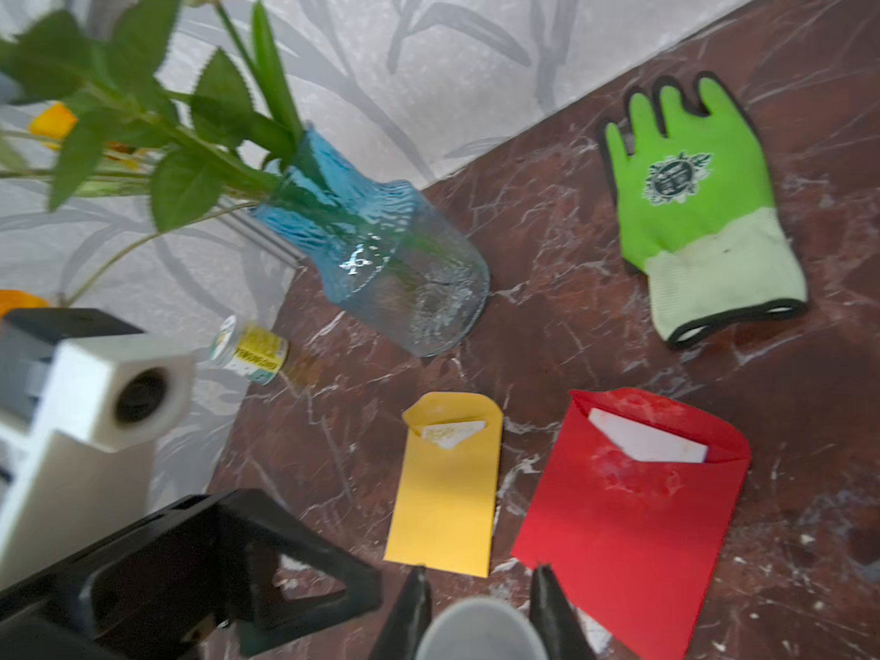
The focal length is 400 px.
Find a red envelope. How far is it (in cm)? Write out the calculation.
Position in the image: (630, 525)
Edge pixels: (593, 618), (669, 399)
Apparent span = sqrt((669 - 593)^2 + (618 - 399)^2) = 232 px
Actual span ≈ 12.2 cm
Distance = focal length * actual span / apparent span = 400 * 12.2 / 232 = 21.0 cm
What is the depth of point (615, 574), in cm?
22.5
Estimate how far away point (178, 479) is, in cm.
65.1
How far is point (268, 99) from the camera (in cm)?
26.4
